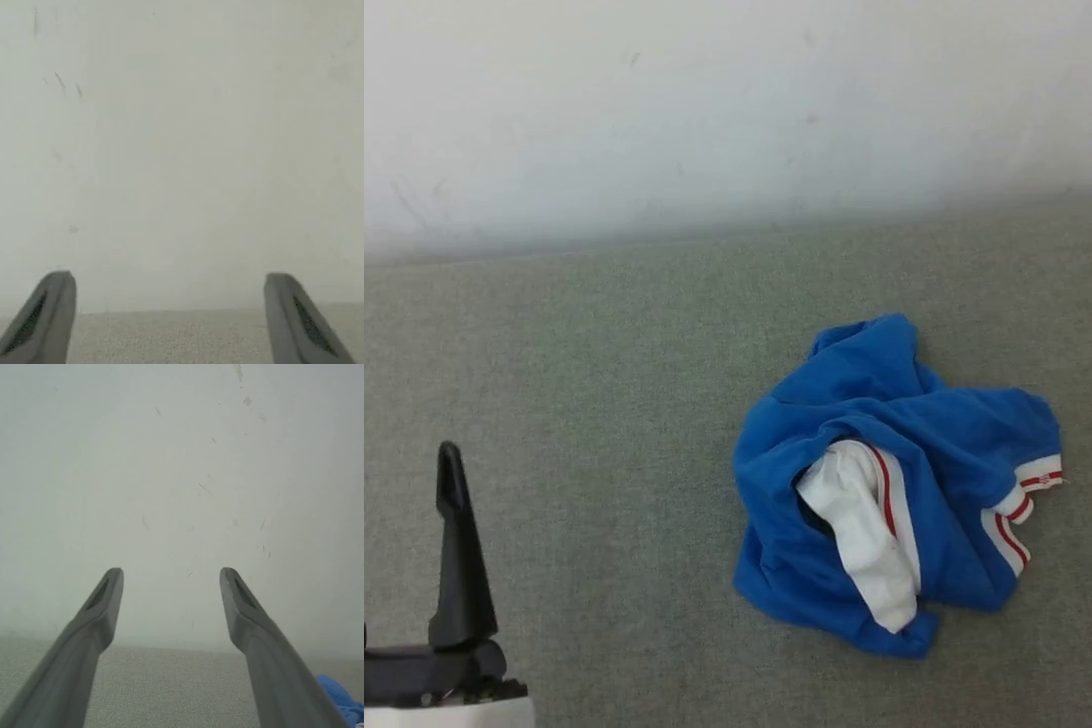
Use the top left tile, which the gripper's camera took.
Please verify whether the lens is less than 43 inches from the spot at x=65, y=126. True or false?
True

Estimate how far from the lens the spot at x=337, y=83 is. Use inches.
Around 19.7 inches

How far does the spot at x=100, y=88 lie from the point of view of this shot? Use inches.
Around 19.8 inches

does the camera sit more than 10 inches from the spot at x=270, y=102
True or false?
True

How far is the spot at x=32, y=143 from me, looking through this camera? Use inches.
Around 20.6 inches

Which one is farther, camera-wise: the spot at x=12, y=356 or the spot at x=9, y=181?
The spot at x=9, y=181

